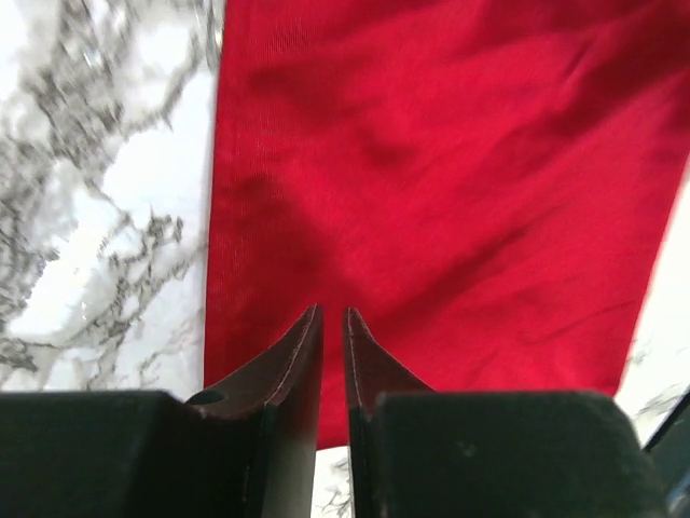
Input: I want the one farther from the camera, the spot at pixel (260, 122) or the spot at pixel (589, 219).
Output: the spot at pixel (589, 219)
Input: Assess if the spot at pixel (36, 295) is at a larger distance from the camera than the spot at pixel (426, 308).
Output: no
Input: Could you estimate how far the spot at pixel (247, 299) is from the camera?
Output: 171 mm
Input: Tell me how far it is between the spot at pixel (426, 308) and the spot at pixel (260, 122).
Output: 110 mm
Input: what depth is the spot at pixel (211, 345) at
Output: 172 mm
